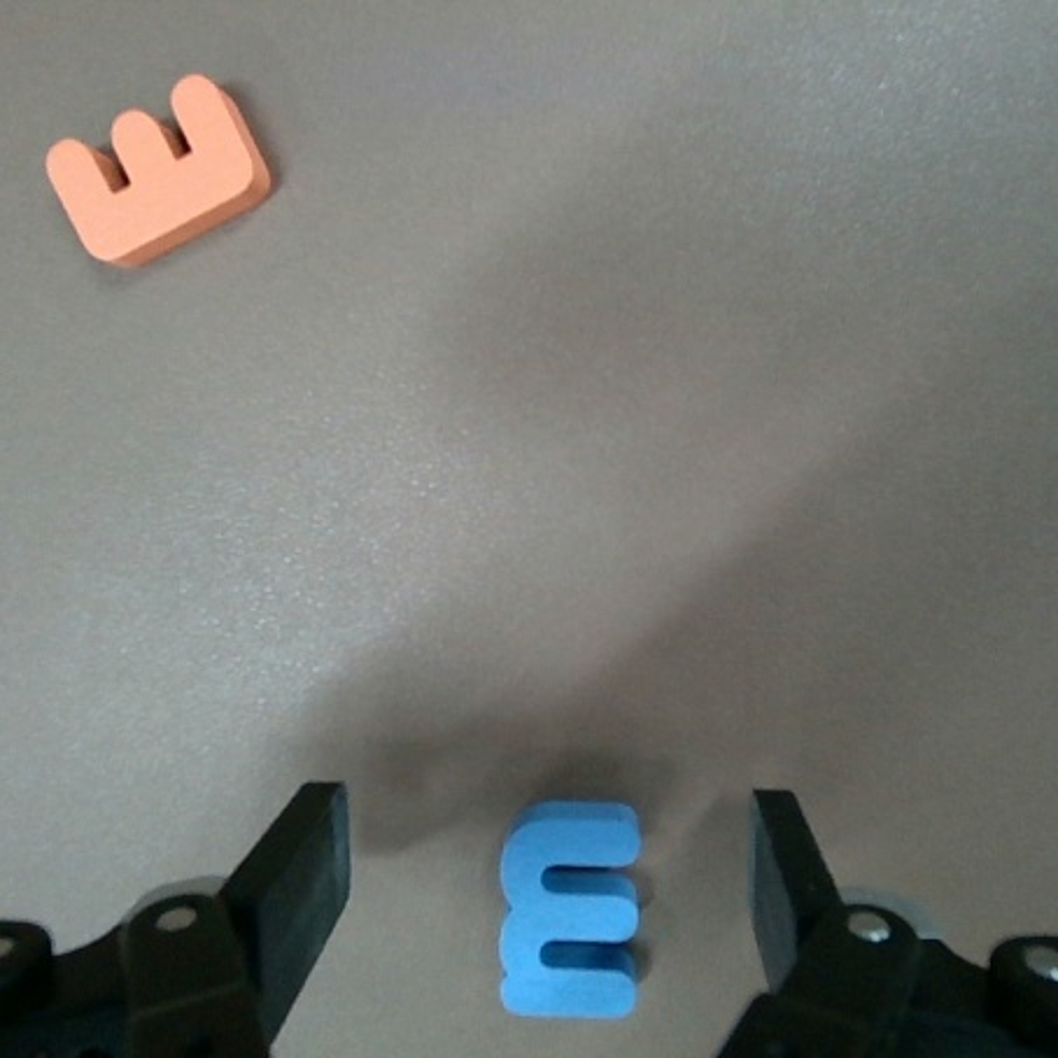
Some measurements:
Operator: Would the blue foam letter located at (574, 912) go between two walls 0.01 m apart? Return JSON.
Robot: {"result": false}
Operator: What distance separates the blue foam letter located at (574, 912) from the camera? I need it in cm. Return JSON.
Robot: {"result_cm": 16}
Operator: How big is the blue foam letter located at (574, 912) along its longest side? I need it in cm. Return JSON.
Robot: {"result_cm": 4}
